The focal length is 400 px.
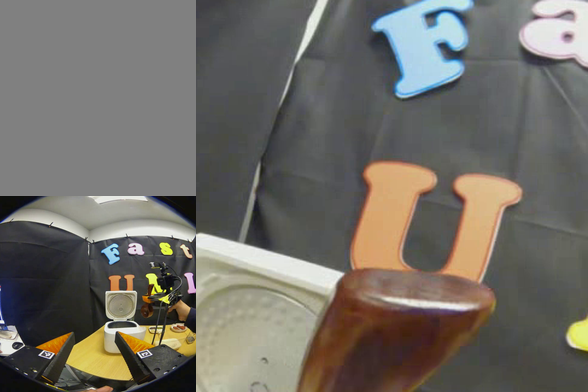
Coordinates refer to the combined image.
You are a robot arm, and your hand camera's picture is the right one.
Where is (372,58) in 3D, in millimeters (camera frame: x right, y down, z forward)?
(-37, -405, 949)

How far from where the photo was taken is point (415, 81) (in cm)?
88.2

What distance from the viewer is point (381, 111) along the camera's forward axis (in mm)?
891

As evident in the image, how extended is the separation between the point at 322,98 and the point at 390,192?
0.343 meters

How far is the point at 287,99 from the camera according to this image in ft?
3.134

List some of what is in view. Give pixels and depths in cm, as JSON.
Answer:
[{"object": "wooden spoon", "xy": [387, 350], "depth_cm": 6.8}]

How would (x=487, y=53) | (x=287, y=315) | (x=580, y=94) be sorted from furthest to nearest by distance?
(x=487, y=53) > (x=580, y=94) > (x=287, y=315)

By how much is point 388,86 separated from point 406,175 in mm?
271

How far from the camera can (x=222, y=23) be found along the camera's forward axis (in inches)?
32.13

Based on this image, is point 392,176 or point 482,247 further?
point 392,176

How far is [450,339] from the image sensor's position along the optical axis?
69mm

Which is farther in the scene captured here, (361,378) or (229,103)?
(229,103)

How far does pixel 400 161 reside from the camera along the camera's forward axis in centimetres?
83.2

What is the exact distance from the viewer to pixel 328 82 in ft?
3.125

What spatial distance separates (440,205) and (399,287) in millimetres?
699

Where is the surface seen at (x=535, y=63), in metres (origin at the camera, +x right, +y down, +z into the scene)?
(0.327, -0.340, 0.779)

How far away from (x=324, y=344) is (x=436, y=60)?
906 millimetres

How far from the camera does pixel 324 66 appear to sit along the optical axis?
973 mm
